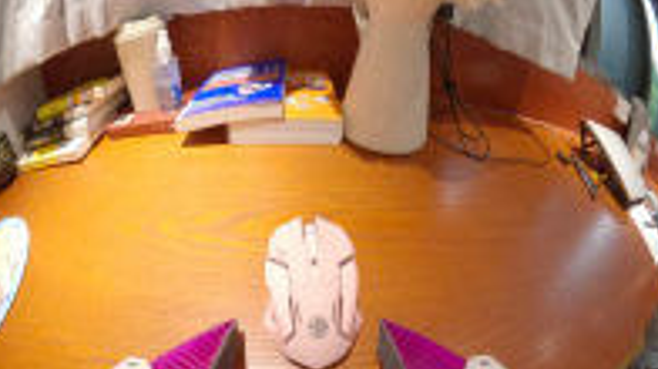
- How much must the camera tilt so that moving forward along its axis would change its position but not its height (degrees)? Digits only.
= 38
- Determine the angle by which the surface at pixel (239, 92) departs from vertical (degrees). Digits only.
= 83
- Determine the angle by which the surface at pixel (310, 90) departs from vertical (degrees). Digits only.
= 88
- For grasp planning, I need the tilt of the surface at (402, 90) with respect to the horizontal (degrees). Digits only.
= 80
